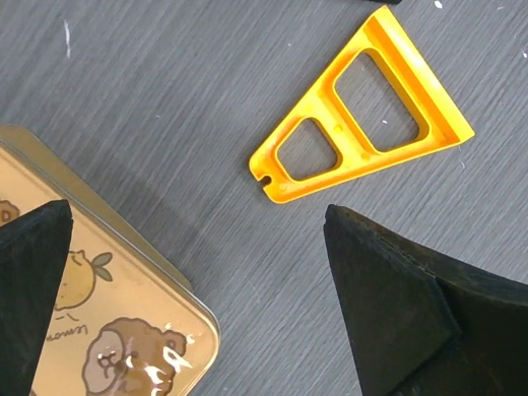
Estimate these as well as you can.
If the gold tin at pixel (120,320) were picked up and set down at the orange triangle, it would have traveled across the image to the right.
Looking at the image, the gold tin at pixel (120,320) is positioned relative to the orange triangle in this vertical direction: down.
